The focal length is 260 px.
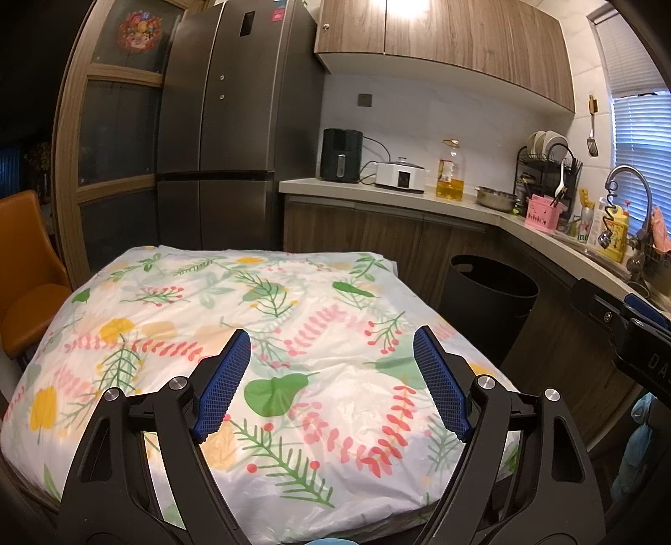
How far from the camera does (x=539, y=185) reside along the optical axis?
1.056 m

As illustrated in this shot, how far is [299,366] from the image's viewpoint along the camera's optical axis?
0.990 feet

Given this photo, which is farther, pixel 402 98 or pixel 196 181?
pixel 402 98

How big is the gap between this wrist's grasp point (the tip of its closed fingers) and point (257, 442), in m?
0.162

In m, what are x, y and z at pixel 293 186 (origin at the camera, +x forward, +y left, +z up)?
(1.051, 0.169, 0.346)

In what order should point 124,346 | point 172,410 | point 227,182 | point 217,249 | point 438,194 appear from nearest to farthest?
point 172,410, point 124,346, point 227,182, point 217,249, point 438,194

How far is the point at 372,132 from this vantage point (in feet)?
4.565

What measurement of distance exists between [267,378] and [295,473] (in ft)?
0.398

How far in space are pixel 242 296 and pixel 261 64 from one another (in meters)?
0.942

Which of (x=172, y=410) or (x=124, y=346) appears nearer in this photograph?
(x=172, y=410)

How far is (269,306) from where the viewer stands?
411 millimetres

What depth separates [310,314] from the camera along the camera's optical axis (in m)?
0.403

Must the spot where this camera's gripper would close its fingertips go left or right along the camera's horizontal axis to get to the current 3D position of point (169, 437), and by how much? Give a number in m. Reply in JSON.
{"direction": "left", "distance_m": 0.045}

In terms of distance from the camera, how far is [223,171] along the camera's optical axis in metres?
0.968

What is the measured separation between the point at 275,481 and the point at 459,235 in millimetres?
1062

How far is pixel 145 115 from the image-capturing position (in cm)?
91.1

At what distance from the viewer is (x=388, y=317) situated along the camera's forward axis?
1.384ft

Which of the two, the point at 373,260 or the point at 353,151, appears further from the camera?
the point at 353,151

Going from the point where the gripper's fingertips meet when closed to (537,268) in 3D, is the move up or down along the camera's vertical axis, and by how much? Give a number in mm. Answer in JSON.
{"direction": "up", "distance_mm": 30}

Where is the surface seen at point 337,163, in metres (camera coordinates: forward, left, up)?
(1.246, -0.024, 0.536)

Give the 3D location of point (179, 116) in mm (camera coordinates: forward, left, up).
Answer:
(910, 744, 730)

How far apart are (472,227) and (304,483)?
1071 mm

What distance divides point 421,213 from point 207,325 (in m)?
0.911

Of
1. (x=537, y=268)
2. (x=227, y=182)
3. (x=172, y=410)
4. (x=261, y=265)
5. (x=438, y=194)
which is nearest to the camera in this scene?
(x=172, y=410)

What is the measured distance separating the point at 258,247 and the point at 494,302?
0.929 meters

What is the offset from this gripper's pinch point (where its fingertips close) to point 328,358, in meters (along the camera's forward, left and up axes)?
(0.189, 0.006, -0.084)

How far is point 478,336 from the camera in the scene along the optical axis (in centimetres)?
42.8
